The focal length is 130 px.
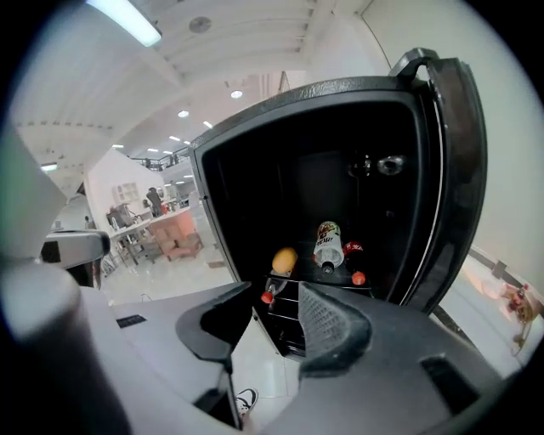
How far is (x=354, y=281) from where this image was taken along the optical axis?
256 millimetres

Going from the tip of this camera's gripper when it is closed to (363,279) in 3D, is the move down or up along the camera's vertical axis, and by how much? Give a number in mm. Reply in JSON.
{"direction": "down", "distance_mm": 85}

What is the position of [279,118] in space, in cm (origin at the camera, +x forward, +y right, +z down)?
(13.6, 0.7, -12.6)

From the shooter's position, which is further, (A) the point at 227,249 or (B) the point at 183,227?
(B) the point at 183,227

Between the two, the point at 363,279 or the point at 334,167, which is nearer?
the point at 363,279

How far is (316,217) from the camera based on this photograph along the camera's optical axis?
48.7cm

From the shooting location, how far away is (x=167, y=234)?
72.21 inches

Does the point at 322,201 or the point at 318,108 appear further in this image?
the point at 322,201

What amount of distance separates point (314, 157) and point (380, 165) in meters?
0.283

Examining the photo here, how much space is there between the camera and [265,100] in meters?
0.130

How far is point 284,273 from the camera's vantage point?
0.365m

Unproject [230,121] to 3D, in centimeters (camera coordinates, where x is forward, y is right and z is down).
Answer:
(15.9, -6.3, -14.6)

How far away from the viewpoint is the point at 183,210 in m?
2.013

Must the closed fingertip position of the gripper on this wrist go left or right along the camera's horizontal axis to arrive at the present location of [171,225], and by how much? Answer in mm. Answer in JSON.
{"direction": "left", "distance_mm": 1645}

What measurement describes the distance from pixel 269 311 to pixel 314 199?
1.439 ft

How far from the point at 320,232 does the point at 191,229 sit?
2371 mm

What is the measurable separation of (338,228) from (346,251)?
11.3 cm

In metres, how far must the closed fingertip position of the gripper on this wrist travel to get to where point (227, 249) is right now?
0.197

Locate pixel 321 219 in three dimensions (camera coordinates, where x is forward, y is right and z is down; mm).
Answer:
(482, 186, -3)

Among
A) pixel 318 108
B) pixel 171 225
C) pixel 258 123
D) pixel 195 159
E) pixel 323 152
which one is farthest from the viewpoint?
pixel 171 225

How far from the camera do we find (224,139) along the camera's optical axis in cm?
17.6

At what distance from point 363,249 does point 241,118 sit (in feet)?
1.374

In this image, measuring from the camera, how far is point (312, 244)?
0.514 m

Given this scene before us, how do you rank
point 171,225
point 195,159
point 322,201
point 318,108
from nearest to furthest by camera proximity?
point 318,108 < point 195,159 < point 322,201 < point 171,225

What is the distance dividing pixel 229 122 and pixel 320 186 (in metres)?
0.359

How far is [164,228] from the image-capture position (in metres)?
1.790

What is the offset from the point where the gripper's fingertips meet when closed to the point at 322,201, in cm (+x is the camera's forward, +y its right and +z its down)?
(34.6, 18.6, -12.1)
